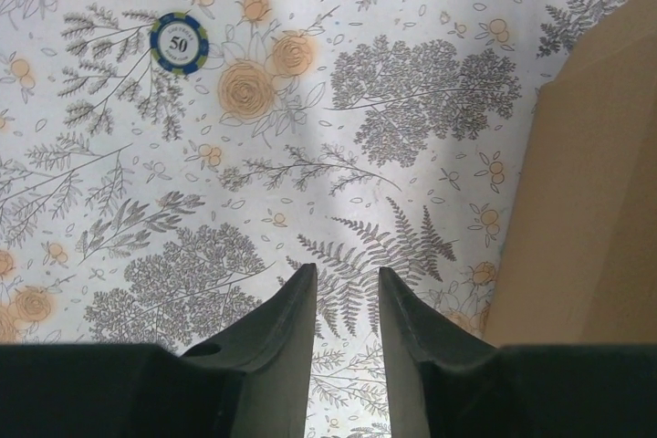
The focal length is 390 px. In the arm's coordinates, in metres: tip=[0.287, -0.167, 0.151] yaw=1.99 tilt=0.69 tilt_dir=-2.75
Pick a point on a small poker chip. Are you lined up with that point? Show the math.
Small poker chip: pixel (180, 36)
Going straight down, the gripper lands at: (347, 213)
Gap right in the image: about -0.114 m
Gap up in the image: about 0.123 m
Image right, in the arm's axes = (cos(yaw), sin(yaw)) = (cos(1.99), sin(1.99)) = (-0.407, 0.913)
Image up, in the arm's axes = (-sin(yaw), cos(yaw)) = (-0.913, -0.407)
Move = gap right * image right + gap up * image up = -0.114 * (-0.407, 0.913) + 0.123 * (-0.913, -0.407) = (-0.066, -0.154) m
New position = tip + move = (0.287, -0.167) + (-0.066, -0.154) = (0.221, -0.321) m
Length of the move = sqrt((-0.066)^2 + (-0.154)^2) = 0.168 m
Lined up (within 0.02 m)? 0.168 >= 0.02, so no
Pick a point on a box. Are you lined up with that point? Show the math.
Box: pixel (628, 187)
Going straight down, the gripper lands at: (347, 213)
Gap right in the image: about 0.099 m
Gap up in the image: about 0.033 m
Image right, in the arm's axes = (cos(yaw), sin(yaw)) = (cos(1.99), sin(1.99)) = (-0.407, 0.913)
Image up, in the arm's axes = (-sin(yaw), cos(yaw)) = (-0.913, -0.407)
Move = gap right * image right + gap up * image up = 0.099 * (-0.407, 0.913) + 0.033 * (-0.913, -0.407) = (-0.070, 0.077) m
New position = tip + move = (0.287, -0.167) + (-0.070, 0.077) = (0.217, -0.090) m
Length of the move = sqrt((-0.070)^2 + 0.077^2) = 0.104 m
Lined up (within 0.02 m)? 0.104 >= 0.02, so no
